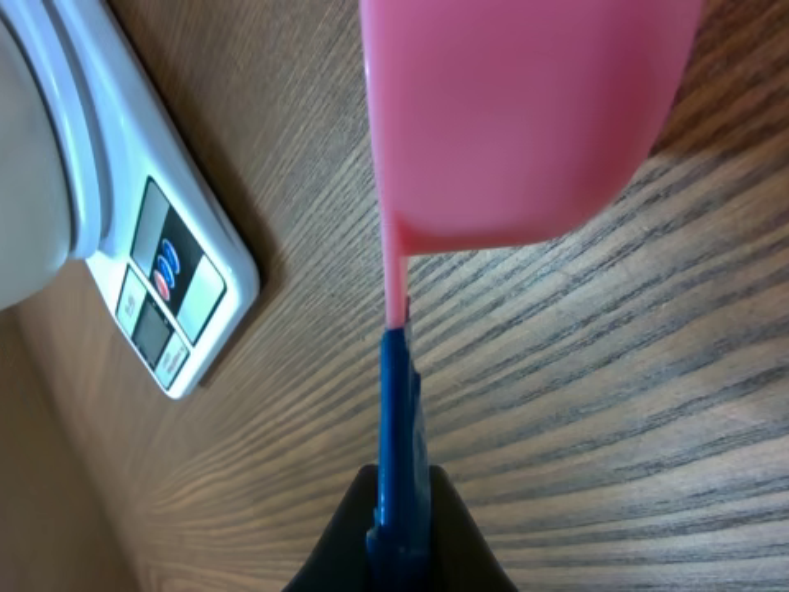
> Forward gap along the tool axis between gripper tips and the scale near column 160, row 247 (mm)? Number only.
144
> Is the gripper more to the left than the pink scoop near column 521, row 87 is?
yes
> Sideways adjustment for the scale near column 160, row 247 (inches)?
4.2 to the left
